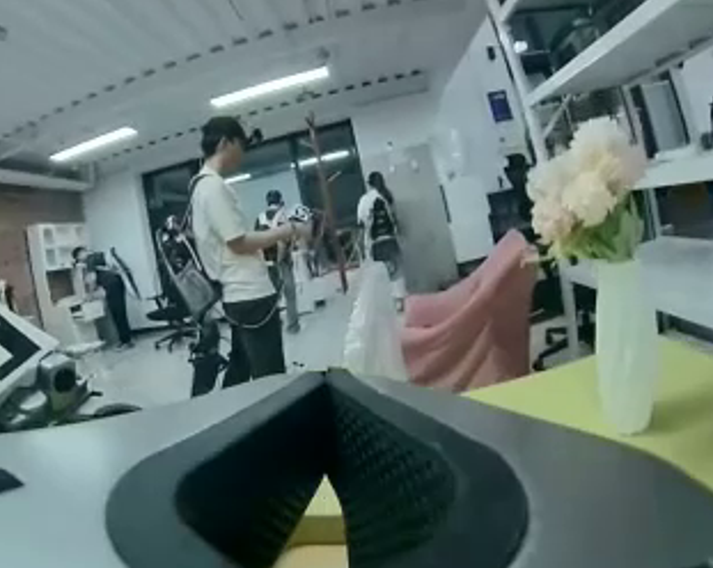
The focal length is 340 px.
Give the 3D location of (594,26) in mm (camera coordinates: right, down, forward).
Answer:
(918, -888, 927)

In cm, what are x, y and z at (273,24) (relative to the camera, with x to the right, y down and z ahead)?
(-69.0, -220.6, 237.4)

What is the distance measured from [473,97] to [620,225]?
4943 millimetres

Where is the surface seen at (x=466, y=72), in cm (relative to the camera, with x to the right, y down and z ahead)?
(165.3, -295.2, 427.3)

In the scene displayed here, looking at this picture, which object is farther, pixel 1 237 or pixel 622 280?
pixel 1 237

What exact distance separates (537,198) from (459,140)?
4.619 metres

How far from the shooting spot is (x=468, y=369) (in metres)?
1.351

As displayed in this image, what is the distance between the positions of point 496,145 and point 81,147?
5280 millimetres

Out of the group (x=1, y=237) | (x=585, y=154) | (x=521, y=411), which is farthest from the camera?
(x=1, y=237)

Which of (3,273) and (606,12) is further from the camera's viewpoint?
(3,273)

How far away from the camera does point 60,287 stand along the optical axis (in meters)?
3.925

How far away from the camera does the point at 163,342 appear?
408.5cm

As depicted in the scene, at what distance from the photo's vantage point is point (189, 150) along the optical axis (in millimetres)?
4282

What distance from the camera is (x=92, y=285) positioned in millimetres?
4197

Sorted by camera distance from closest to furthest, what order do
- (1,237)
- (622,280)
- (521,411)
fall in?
(622,280)
(521,411)
(1,237)

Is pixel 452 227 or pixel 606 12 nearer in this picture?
pixel 606 12

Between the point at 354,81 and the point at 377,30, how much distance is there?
147.2 centimetres

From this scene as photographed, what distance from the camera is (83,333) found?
3899 mm

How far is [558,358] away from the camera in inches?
76.39

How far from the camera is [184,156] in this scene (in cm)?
428.8

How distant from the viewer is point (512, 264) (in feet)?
3.872

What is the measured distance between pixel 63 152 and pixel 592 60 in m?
4.675

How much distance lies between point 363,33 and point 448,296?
246.9cm
